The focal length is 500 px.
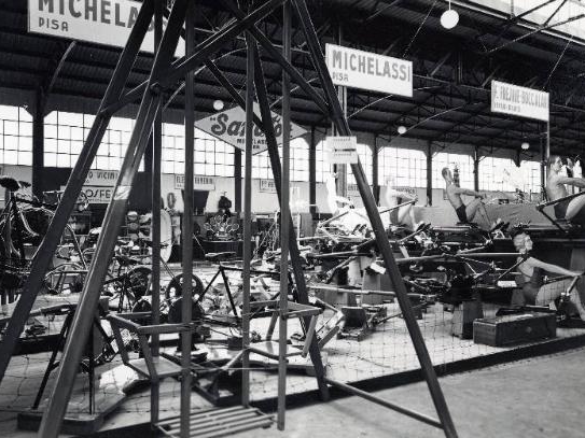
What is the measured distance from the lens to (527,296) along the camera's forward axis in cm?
641

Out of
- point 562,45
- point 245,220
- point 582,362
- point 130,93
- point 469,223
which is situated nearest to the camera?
point 130,93

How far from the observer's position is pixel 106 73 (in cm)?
1684

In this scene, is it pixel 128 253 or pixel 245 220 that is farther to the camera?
pixel 128 253

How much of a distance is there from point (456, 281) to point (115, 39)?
164 inches

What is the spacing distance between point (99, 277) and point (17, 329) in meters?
0.64

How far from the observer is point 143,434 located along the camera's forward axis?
292cm

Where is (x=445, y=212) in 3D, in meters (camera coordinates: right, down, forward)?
(6.03, -0.25, 19.66)

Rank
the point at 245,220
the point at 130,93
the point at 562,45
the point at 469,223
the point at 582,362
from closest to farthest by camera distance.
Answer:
the point at 130,93
the point at 245,220
the point at 582,362
the point at 469,223
the point at 562,45

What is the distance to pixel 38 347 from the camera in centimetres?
410

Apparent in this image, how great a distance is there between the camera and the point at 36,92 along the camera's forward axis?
57.9 ft

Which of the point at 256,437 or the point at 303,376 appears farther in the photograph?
the point at 303,376

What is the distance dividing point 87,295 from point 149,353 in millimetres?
673

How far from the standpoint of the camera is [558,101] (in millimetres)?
22291

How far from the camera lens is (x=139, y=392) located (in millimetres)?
3623

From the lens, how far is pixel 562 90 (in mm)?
20575

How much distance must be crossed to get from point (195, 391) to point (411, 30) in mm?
13553

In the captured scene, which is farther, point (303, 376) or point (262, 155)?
point (262, 155)

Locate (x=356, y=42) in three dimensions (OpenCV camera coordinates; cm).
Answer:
(184, -512, 1441)

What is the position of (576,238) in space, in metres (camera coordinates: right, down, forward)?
(3.74, 0.26, 6.59)

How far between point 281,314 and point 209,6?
1200 centimetres

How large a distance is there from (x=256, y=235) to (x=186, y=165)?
15291mm

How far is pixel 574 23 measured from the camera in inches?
590
